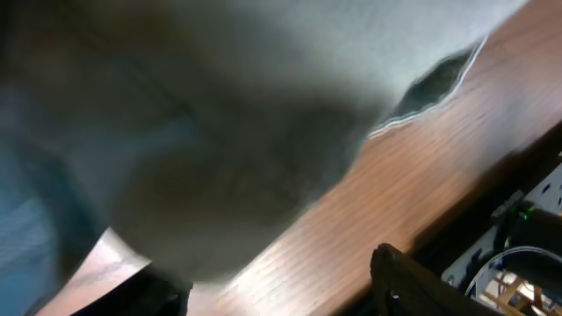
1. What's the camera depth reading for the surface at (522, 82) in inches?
10.2 inches
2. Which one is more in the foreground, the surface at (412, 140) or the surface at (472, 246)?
the surface at (412, 140)
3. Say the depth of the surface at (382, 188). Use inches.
7.8 inches
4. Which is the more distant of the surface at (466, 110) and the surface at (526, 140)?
the surface at (526, 140)
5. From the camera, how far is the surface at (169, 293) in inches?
3.0 inches
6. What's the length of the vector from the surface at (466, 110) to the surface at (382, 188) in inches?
4.0 inches
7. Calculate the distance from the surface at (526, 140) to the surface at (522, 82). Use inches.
2.7 inches
